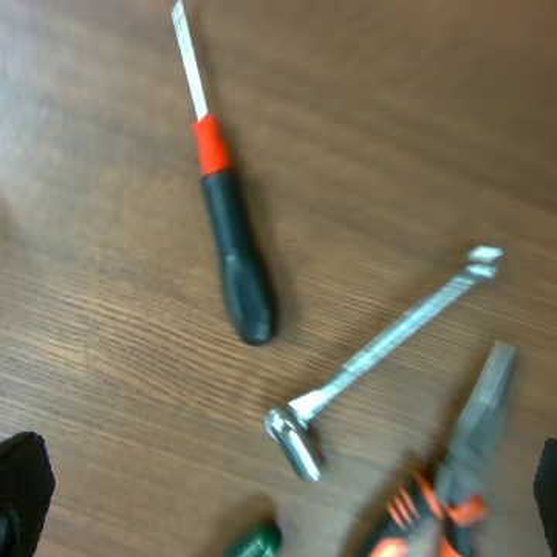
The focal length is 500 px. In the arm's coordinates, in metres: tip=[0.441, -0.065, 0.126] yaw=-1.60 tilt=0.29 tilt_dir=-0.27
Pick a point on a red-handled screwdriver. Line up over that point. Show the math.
Red-handled screwdriver: at (251, 304)
Going straight down, the gripper lands at: (273, 313)
Offset right in the image ≈ -0.009 m
Offset up in the image ≈ 0.005 m
Image right, in the arm's axes = (cos(yaw), sin(yaw)) = (cos(-1.60), sin(-1.60)) = (-0.029, -1.000)
Image up, in the arm's axes = (-sin(yaw), cos(yaw)) = (1.000, -0.029)
Move = offset right × image right + offset up × image up = -0.009 × (-0.029, -1.000) + 0.005 × (1.000, -0.029) = (0.005, 0.009) m
Goal = tip + move = (0.441, -0.065) + (0.005, 0.009) = (0.446, -0.056) m
Distance to move = √(0.005² + 0.009²) = 0.010 m
Lined up already (within 0.02 m)? 0.010 < 0.02, so yes
